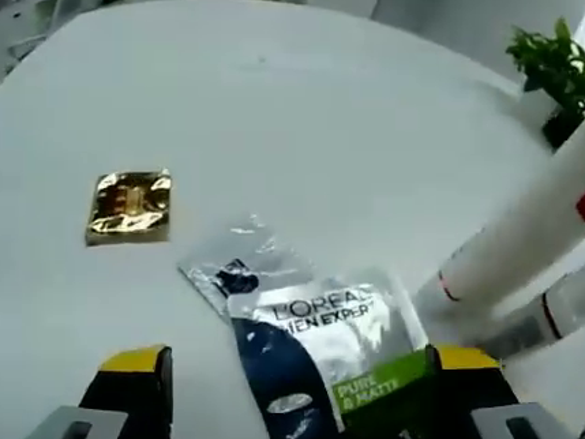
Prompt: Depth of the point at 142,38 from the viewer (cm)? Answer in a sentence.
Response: Relative to the camera, the point at 142,38 sits at a depth of 38.5 cm.

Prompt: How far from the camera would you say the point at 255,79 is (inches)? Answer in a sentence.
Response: The camera is separated from the point at 255,79 by 13.1 in.

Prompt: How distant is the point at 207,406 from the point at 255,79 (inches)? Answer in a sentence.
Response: The point at 255,79 and the point at 207,406 sit about 13.5 in from each other.

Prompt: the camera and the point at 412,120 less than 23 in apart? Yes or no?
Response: Yes

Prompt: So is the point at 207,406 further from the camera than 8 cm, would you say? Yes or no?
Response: Yes

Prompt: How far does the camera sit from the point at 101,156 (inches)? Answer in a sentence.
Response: In this image, the depth of the point at 101,156 is roughly 8.2 in.

